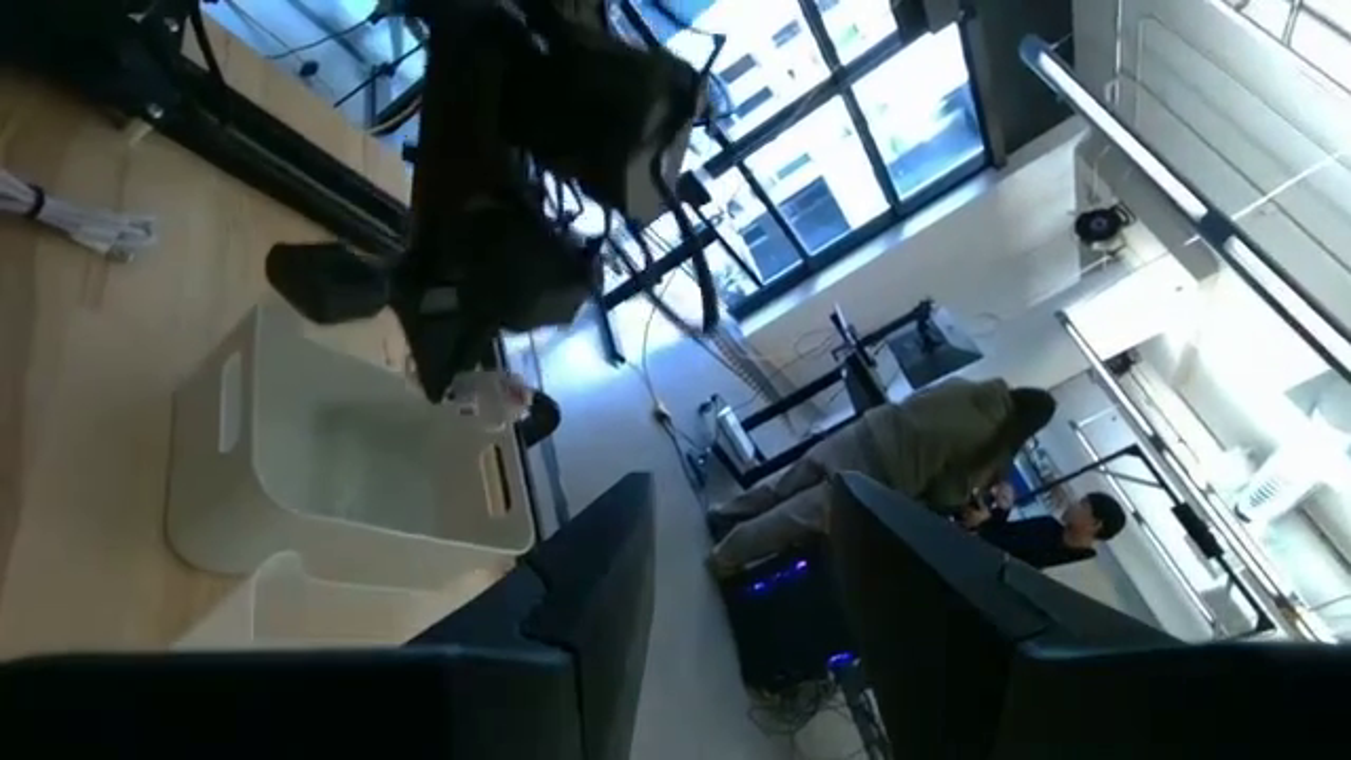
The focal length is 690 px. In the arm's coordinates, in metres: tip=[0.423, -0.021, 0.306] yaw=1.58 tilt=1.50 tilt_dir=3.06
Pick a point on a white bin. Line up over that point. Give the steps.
White bin: pixel (326, 467)
Where the gripper would land: below the image
Offset right in the image: about -0.005 m
Offset up in the image: about 0.276 m
Image right, in the arm's axes = (cos(yaw), sin(yaw)) = (cos(1.58), sin(1.58)) = (-0.009, 1.000)
Image up, in the arm's axes = (-sin(yaw), cos(yaw)) = (-1.000, -0.009)
Move = offset right * image right + offset up * image up = -0.005 * (-0.009, 1.000) + 0.276 * (-1.000, -0.009) = (-0.276, -0.007) m
New position = tip + move = (0.423, -0.021) + (-0.276, -0.007) = (0.147, -0.028) m
Distance to move = sqrt((-0.276)^2 + (-0.007)^2) = 0.276 m
Lined up before moving (within 0.02 m)? 0.276 >= 0.02, so no
